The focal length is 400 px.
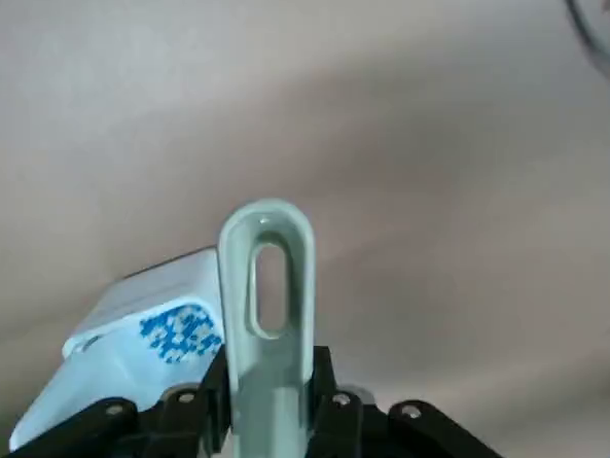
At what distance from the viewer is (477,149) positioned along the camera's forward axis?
439 mm

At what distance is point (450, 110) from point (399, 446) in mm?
392

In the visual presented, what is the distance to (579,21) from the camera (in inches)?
15.72

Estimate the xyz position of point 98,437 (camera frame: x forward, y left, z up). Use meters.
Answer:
(0.092, 0.049, -0.049)

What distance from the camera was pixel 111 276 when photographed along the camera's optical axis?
45.6 centimetres

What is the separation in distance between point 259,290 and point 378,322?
15.9cm

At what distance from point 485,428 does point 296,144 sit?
20.36 inches

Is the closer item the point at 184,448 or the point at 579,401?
the point at 184,448

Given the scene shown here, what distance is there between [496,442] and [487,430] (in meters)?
0.033

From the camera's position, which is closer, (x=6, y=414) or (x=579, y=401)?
(x=6, y=414)

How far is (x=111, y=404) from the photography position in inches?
3.99

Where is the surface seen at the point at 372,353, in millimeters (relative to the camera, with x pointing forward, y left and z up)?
(531, -90, -166)

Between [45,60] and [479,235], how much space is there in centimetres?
49.4

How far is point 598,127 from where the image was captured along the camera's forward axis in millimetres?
442

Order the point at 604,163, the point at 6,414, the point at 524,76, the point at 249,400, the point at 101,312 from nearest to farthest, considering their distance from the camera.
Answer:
1. the point at 249,400
2. the point at 101,312
3. the point at 524,76
4. the point at 604,163
5. the point at 6,414

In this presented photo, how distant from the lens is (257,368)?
0.445ft

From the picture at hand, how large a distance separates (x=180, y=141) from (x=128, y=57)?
3.53 inches

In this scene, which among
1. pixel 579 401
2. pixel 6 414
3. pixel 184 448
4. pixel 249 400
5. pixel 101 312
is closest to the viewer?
pixel 184 448

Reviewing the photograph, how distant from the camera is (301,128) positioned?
0.415 metres

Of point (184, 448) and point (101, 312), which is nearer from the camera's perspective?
point (184, 448)

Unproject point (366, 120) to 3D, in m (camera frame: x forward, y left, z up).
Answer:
(0.418, -0.064, 0.112)

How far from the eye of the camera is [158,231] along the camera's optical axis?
1.447 feet

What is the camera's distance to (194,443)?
0.088m
